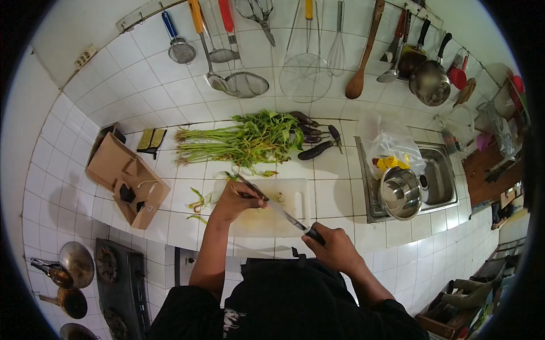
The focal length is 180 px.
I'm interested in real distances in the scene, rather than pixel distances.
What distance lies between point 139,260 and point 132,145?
733mm

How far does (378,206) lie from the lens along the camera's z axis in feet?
2.018

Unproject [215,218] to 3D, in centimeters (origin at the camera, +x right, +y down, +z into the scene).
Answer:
(-11.9, 11.4, 37.5)

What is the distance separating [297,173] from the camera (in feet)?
2.296

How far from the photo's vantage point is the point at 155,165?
2.541 ft

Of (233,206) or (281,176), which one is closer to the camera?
(233,206)

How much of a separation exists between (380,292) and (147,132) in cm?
124.1

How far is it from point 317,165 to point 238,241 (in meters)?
0.436

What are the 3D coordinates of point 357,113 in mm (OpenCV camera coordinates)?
(422, -257, 718)

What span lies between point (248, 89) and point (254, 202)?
437mm

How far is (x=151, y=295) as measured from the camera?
2.171 feet

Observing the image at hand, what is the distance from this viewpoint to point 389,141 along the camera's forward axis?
0.543 meters

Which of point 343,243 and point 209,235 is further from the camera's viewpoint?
point 209,235

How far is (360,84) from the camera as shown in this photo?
53.3cm

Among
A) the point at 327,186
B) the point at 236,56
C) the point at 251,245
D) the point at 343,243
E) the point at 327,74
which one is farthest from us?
the point at 327,186

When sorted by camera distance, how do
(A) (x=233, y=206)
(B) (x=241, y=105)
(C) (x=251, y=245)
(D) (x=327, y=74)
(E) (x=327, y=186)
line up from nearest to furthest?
(A) (x=233, y=206), (D) (x=327, y=74), (C) (x=251, y=245), (E) (x=327, y=186), (B) (x=241, y=105)

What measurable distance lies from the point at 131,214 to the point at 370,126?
1200 mm

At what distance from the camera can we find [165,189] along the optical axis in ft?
2.281

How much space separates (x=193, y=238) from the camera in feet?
2.044

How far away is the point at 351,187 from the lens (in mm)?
656

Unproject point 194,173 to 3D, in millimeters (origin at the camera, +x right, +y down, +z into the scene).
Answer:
(-329, 25, 739)

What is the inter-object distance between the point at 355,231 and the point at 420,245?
4.931 ft

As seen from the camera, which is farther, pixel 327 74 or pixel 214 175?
pixel 214 175
